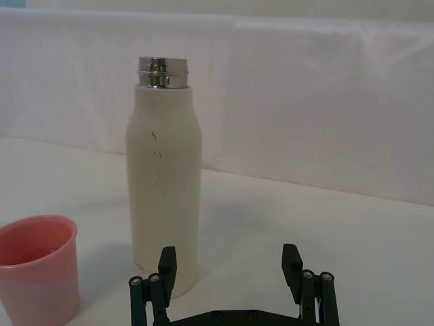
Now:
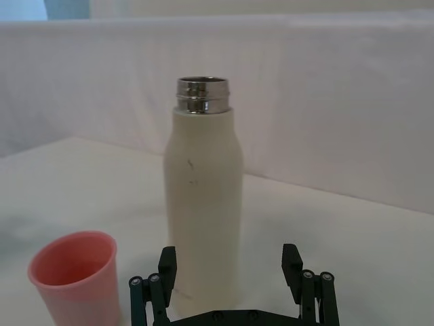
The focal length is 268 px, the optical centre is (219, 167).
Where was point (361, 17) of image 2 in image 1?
[298, 21]
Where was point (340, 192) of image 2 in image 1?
[287, 179]
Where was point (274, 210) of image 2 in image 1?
[228, 198]
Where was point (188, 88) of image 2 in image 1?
[149, 63]
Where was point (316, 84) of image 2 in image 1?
[262, 80]
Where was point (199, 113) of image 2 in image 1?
[161, 87]
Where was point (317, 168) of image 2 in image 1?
[266, 158]
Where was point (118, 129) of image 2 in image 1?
[63, 126]
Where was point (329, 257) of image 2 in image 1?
[280, 233]
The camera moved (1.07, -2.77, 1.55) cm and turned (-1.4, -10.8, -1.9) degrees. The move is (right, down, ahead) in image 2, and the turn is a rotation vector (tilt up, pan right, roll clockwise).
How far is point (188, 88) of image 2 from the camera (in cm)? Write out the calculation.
In image 1: (149, 63)
Lens distortion: small
Corrected for the turn = (149, 63) rotated by (1.4, 10.8, 1.9) degrees = (204, 57)
Shift in y = 57 - 88 = -31 px
Pixels from centre = 57 - 167 = -110 px
Depth = (focal length * move down - pixels from centre * move ahead) / shift = (268 * (-2.77) - (-110) * 1.55) / (-31) = (-742.36 - (-170.5)) / (-31) = -571.86 / (-31) = 18.4 cm
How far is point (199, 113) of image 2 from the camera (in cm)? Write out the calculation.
In image 1: (161, 87)
Lens distortion: small
Corrected for the turn = (161, 87) rotated by (1.4, 10.8, 1.9) degrees = (215, 81)
Shift in y = 81 - 113 = -32 px
Pixels from centre = 81 - 167 = -86 px
Depth = (focal length * move down - pixels from centre * move ahead) / shift = (268 * (-2.77) - (-86) * 1.55) / (-32) = (-742.36 - (-133.3)) / (-32) = -609.06 / (-32) = 19.0 cm
